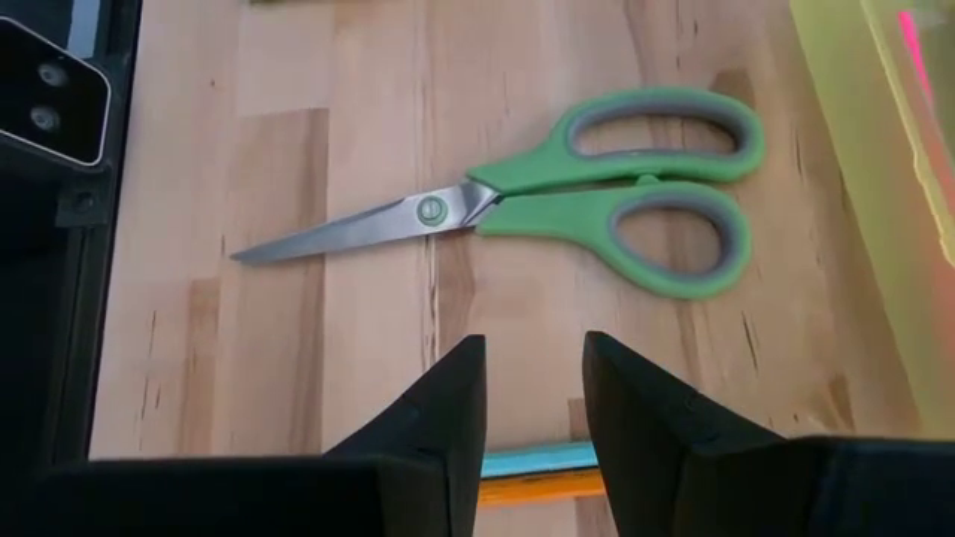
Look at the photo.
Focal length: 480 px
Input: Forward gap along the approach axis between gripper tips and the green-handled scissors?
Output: 3 inches.
